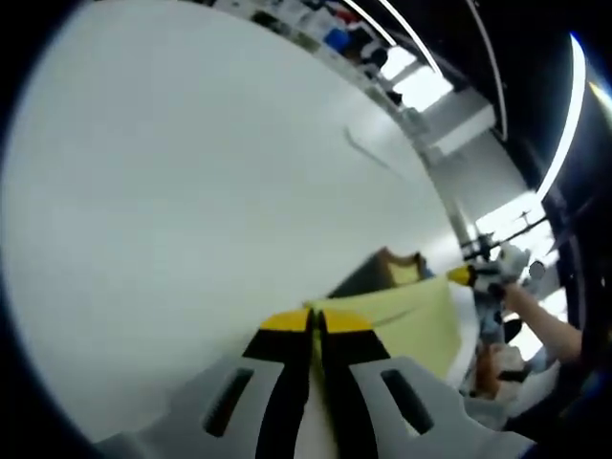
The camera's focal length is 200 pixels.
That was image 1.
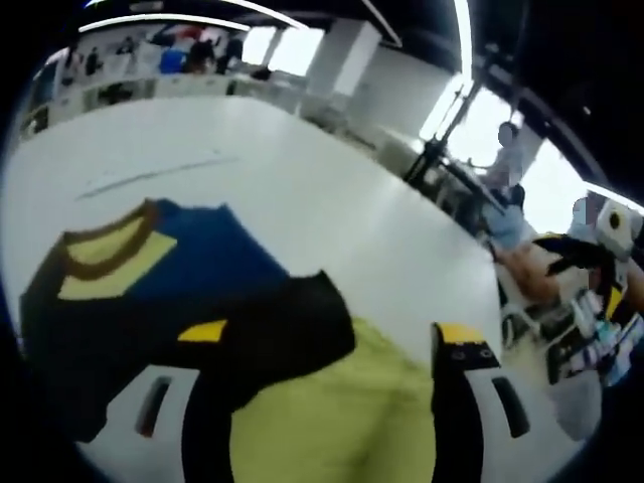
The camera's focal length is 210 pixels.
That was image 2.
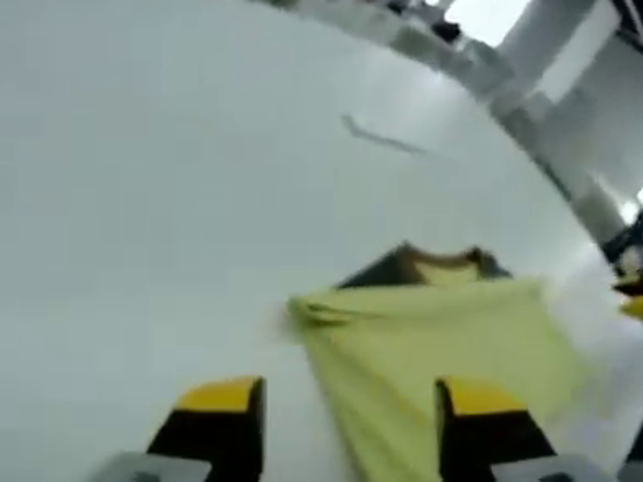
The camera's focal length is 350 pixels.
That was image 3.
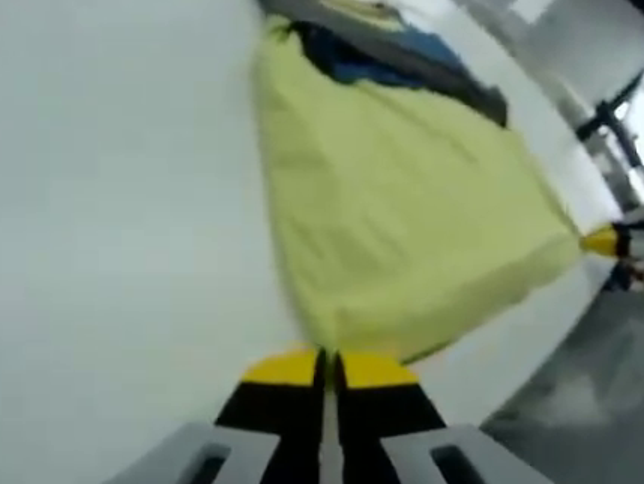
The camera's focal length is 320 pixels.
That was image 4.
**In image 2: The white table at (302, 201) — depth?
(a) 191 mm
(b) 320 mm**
(b)

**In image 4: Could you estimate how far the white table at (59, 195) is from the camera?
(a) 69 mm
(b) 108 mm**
(b)

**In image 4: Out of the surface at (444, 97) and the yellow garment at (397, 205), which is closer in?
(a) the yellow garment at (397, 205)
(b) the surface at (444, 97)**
(a)

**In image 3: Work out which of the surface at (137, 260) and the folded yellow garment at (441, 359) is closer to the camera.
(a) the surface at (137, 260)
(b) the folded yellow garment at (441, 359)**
(a)

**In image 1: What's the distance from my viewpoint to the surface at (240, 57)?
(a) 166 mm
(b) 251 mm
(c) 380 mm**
(b)

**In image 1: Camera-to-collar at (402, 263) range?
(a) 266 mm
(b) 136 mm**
(a)

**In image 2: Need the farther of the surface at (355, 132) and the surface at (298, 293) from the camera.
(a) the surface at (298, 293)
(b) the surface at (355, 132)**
(b)

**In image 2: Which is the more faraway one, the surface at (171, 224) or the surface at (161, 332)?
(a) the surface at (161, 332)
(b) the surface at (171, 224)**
(b)

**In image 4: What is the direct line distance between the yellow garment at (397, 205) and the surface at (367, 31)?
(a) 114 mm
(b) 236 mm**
(b)

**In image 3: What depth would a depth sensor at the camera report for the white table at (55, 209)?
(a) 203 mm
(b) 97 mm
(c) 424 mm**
(a)

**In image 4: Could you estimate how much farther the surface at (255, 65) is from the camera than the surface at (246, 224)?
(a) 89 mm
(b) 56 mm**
(b)

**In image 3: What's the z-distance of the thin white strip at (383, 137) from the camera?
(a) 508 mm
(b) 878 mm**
(a)

